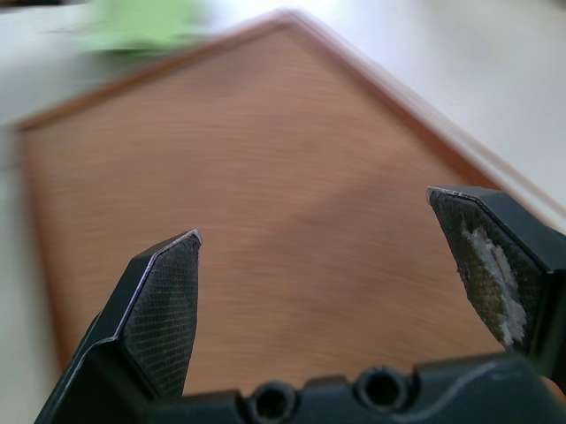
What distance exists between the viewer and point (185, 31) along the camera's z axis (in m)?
0.348

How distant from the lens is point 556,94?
0.989ft

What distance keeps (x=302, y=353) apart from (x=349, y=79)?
0.236m

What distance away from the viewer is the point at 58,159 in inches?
11.00

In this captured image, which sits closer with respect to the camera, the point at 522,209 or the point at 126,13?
the point at 522,209

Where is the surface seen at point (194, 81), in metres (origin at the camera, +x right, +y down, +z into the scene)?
(-0.080, -0.123, 0.323)

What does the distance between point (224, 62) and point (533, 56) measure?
300 millimetres

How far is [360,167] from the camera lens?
0.255 metres

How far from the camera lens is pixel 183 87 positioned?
31.9 cm

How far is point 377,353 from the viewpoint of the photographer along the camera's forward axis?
188 mm

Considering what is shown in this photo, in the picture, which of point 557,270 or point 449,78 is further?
point 449,78

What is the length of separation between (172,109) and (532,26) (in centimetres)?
37.5

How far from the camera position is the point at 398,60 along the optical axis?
0.337 metres

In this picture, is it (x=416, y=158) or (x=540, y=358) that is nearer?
(x=540, y=358)

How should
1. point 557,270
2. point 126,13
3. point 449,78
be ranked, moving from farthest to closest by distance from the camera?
point 126,13 > point 449,78 > point 557,270

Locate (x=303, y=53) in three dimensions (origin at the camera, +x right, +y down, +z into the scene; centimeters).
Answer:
(2.4, -15.6, 33.8)

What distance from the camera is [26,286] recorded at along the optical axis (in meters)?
0.225

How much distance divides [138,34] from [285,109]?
0.591 ft

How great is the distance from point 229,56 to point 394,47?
0.167 meters

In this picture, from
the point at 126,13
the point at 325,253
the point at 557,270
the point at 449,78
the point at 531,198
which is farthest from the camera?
the point at 126,13

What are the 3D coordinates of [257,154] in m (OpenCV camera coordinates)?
(-0.017, -0.045, 0.268)

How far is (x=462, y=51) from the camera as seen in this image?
34.1 cm
